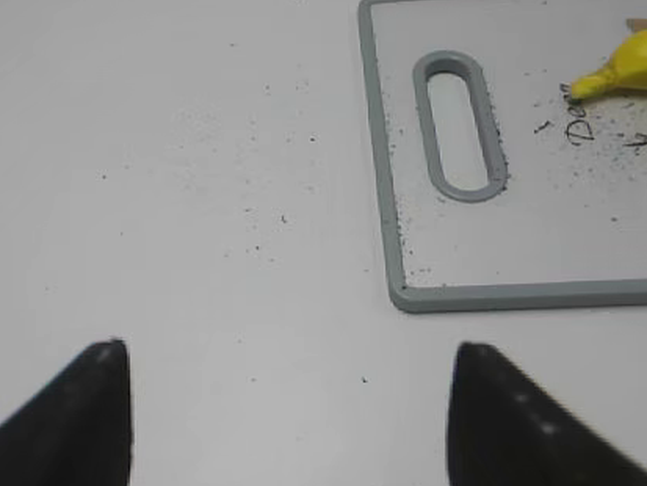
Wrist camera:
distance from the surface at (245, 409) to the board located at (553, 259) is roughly 165mm
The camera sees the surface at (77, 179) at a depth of 427mm.
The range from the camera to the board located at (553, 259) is 383mm.
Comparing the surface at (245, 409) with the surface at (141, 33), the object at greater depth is the surface at (141, 33).
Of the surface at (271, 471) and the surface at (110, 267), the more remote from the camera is the surface at (110, 267).
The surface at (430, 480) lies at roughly 333mm from the camera.
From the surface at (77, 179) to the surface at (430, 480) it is 246mm.
